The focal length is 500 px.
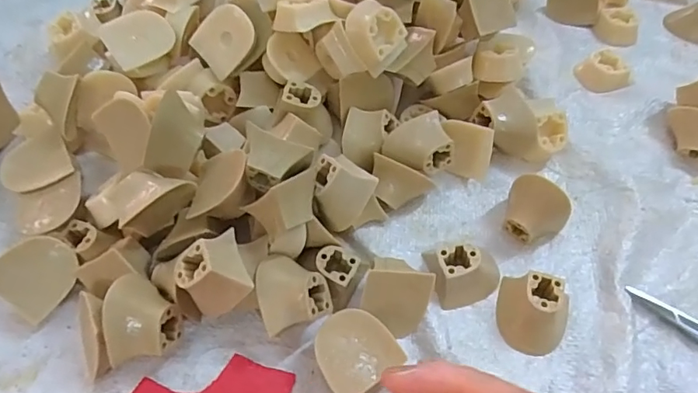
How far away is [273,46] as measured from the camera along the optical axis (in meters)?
0.35

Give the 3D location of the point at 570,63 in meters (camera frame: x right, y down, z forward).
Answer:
(0.193, -0.116, 0.433)

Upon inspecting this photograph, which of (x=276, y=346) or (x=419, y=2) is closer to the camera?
(x=276, y=346)

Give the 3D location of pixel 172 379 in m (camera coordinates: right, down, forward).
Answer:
(-0.104, 0.108, 0.294)

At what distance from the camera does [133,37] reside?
0.36 metres

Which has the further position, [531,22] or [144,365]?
[531,22]

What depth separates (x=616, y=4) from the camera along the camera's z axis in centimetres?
47.6

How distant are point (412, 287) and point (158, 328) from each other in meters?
0.15

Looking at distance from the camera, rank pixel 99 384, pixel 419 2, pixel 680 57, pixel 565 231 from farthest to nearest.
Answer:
pixel 680 57 > pixel 419 2 > pixel 565 231 > pixel 99 384

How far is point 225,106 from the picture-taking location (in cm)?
38.5

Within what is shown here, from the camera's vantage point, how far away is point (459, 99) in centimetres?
37.7

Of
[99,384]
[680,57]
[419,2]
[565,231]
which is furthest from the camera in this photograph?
[680,57]

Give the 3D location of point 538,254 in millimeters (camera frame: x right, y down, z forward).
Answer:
(129, 39, 339)

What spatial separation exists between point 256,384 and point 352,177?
0.14m

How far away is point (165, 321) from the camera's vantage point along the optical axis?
28.0cm

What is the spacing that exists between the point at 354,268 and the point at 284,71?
0.15 meters

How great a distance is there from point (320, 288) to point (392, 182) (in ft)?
0.31

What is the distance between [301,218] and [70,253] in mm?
149

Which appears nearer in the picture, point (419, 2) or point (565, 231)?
point (565, 231)

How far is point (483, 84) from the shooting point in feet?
1.25

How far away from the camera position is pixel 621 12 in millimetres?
457

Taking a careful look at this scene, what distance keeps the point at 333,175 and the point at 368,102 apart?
0.296 feet

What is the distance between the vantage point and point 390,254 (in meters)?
0.34
